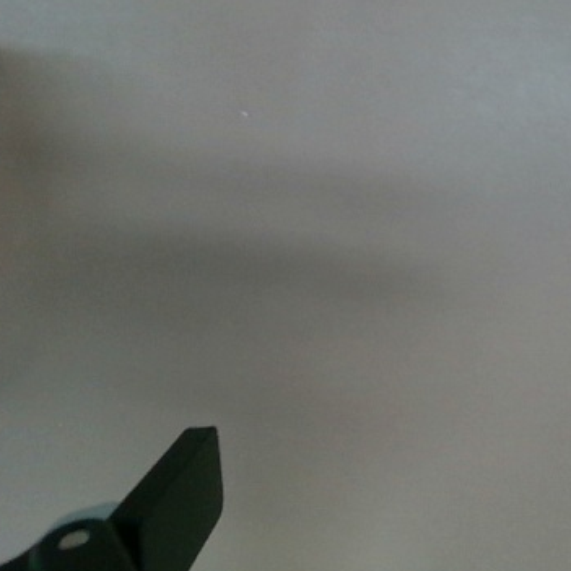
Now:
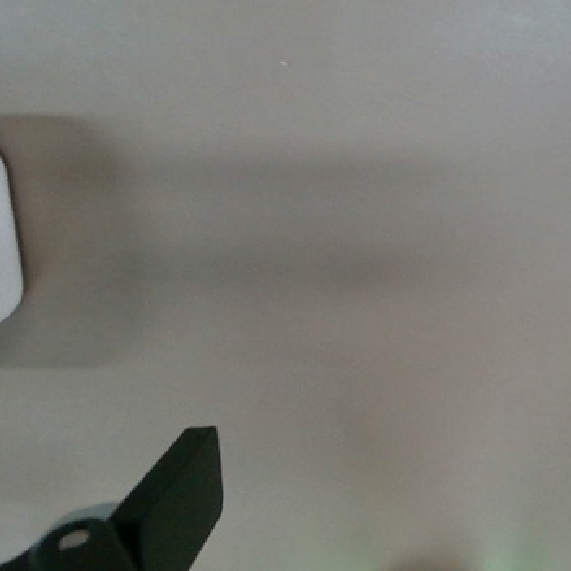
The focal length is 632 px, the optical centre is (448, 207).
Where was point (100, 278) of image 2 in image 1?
[20, 290]
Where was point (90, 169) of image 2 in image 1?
[29, 177]
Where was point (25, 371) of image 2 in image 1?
out of view
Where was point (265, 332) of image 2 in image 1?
[185, 369]
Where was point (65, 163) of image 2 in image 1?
[4, 167]
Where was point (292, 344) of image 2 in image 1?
[210, 384]
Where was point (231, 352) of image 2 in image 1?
[146, 384]
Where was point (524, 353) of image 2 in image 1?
[446, 426]
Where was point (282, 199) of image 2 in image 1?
[223, 236]
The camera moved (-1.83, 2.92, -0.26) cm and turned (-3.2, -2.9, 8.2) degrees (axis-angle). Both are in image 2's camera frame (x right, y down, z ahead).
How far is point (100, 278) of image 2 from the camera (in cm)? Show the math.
Same point in image 1: (20, 290)
Lens distortion: small
Corrected for the turn = (20, 290) rotated by (3.2, 2.9, -8.2) degrees = (81, 308)
Shift in y = 308 − 278 = 30 px
Pixels from centre = 308 − 207 = 101 px
Depth = (focal length × move down − pixels from centre × move ahead) / shift = (632 × 2.92 − 101 × (-0.26)) / 30 = (1845.44 − (-26.26)) / 30 = 1871.7 / 30 = 62.4 cm
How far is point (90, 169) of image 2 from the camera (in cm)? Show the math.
Same point in image 1: (29, 177)
Lens distortion: small
Corrected for the turn = (29, 177) rotated by (3.2, 2.9, -8.2) degrees = (70, 199)
Shift in y = 199 − 169 = 30 px
Pixels from centre = 199 − 207 = -8 px
Depth = (focal length × move down − pixels from centre × move ahead) / shift = (632 × 2.92 − (-8) × (-0.26)) / 30 = (1845.44 − 2.08) / 30 = 1843.36 / 30 = 61.4 cm
